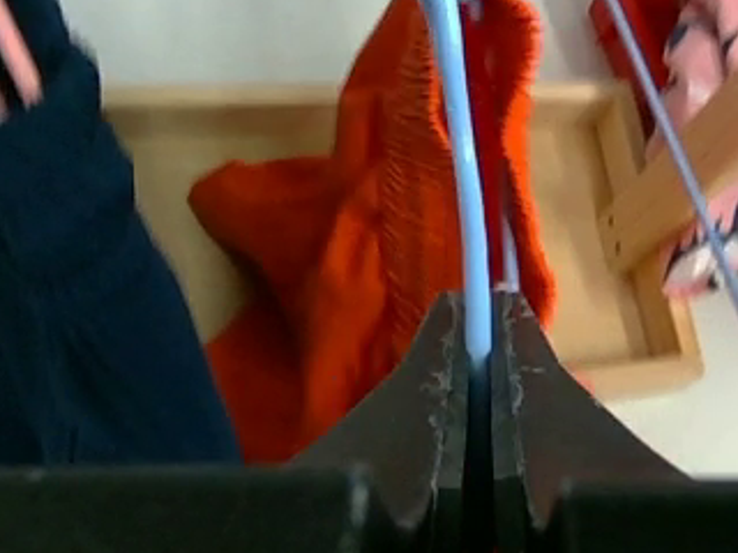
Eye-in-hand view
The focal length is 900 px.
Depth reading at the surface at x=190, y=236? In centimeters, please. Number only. 62.9
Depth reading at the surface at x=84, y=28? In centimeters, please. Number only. 68.0
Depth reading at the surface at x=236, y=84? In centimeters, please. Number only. 62.8
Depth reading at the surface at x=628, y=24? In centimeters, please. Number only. 67.8
